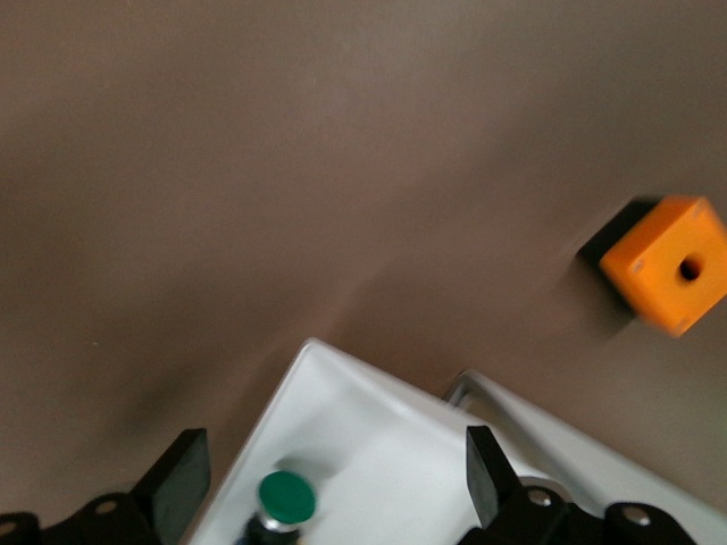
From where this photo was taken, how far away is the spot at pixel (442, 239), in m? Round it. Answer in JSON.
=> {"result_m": 0.35}
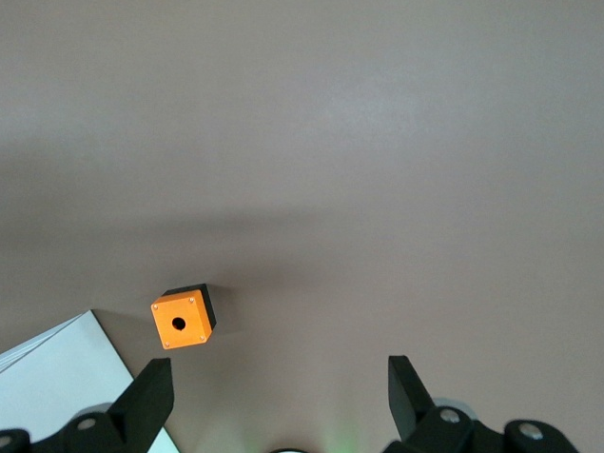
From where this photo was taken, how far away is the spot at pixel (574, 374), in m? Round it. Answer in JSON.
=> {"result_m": 0.63}
